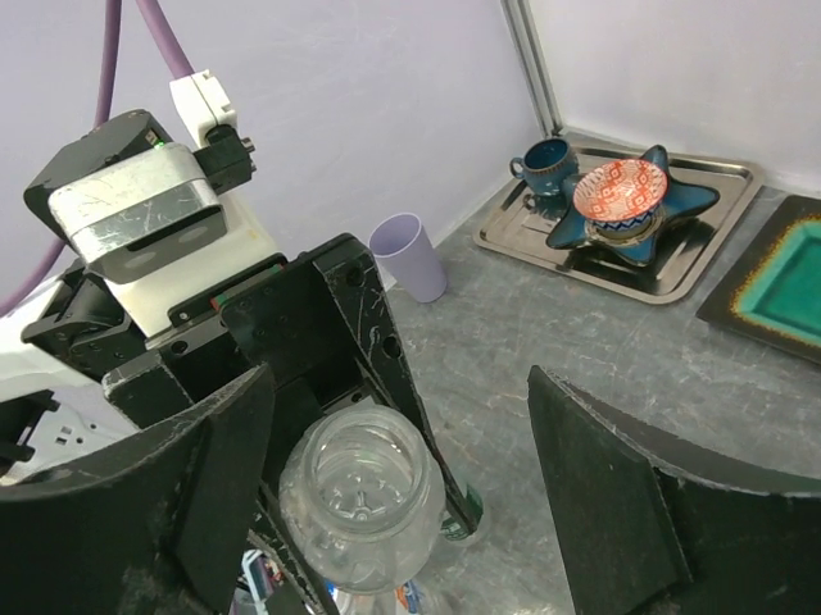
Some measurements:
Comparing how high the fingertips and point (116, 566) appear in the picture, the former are higher.
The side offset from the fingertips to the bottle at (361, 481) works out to 1.4 centimetres left.
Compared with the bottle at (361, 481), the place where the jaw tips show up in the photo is higher.
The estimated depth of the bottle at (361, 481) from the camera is 16.7 centimetres.
